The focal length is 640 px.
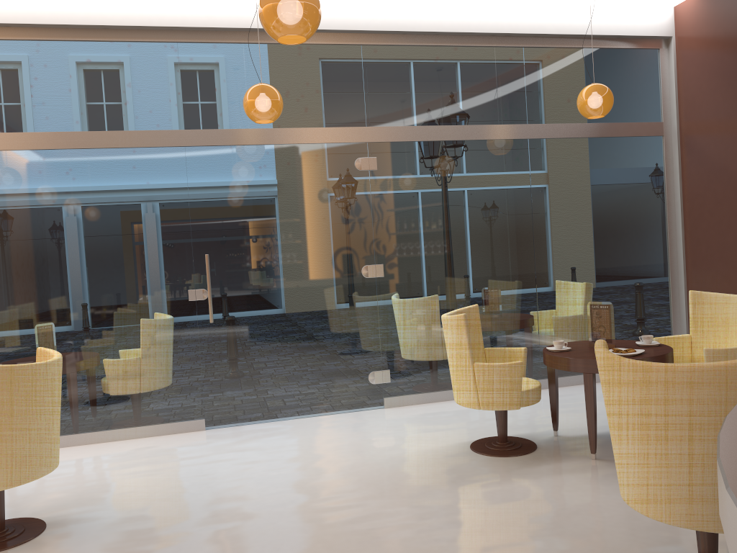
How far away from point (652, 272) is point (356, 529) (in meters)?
4.67

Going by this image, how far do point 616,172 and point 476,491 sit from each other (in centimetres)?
406

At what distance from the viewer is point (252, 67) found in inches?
224

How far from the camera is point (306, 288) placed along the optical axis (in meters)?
5.83

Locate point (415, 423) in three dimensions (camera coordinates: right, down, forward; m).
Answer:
(0.40, 1.25, 5.42)

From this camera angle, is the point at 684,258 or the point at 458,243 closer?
the point at 458,243

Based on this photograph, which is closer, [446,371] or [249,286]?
[249,286]

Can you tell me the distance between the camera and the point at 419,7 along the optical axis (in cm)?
594

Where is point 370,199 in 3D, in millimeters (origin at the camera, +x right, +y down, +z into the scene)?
(17, -722, 5956)

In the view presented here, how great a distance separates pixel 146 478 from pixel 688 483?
11.5 ft

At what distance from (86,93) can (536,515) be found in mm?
4741

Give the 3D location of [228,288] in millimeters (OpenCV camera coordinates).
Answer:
(-1244, 106, 5673)

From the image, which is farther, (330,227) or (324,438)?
(330,227)

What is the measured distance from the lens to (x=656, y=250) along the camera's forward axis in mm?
6677

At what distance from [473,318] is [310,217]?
1822 mm

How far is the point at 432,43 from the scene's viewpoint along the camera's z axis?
606cm

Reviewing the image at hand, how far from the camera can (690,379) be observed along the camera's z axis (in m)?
2.31

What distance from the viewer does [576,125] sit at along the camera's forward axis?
6.42m

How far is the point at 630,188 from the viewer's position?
6.59 m

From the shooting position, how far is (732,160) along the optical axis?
597cm

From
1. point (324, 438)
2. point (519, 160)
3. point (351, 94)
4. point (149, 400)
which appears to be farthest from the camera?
point (519, 160)

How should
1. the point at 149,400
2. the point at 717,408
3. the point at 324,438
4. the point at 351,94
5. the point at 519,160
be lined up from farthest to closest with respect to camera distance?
the point at 519,160 → the point at 351,94 → the point at 149,400 → the point at 324,438 → the point at 717,408

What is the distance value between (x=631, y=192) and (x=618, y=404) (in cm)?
458
